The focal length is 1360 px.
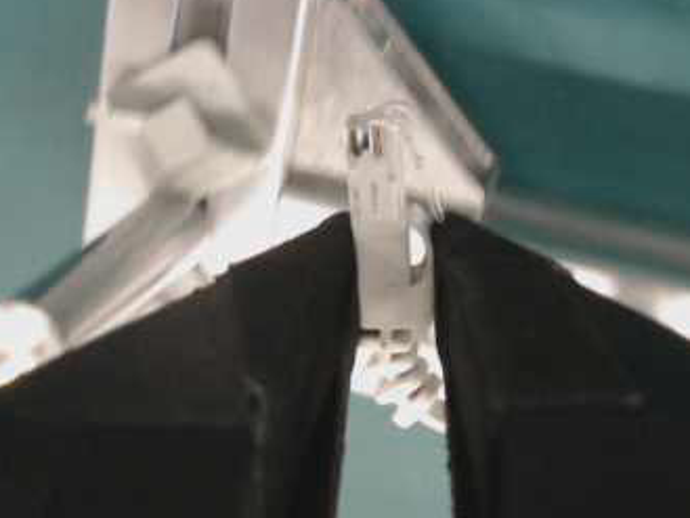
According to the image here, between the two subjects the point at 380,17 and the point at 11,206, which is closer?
the point at 380,17

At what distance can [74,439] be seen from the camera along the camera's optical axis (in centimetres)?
8.5

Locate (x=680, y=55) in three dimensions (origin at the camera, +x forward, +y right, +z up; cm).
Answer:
(20.3, 5.1, 3.1)

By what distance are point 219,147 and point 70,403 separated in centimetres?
10.1

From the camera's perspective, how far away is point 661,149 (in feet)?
0.683

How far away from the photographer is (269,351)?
101mm

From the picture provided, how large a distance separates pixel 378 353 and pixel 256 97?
0.045 metres

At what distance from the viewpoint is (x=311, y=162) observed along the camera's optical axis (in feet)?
0.645

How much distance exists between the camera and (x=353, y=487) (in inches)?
9.43

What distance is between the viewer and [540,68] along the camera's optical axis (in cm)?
20.9

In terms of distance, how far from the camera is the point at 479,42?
0.211 metres

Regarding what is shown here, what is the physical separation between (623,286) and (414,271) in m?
0.044

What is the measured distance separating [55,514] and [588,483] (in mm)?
31

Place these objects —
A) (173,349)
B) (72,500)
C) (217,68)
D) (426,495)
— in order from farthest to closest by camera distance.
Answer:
(426,495)
(217,68)
(173,349)
(72,500)

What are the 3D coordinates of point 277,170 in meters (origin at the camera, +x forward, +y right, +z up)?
(0.192, -0.009, 0.012)

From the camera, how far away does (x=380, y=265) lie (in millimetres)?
157

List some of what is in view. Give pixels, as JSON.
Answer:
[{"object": "cable", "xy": [391, 233]}]

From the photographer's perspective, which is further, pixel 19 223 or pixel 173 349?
pixel 19 223
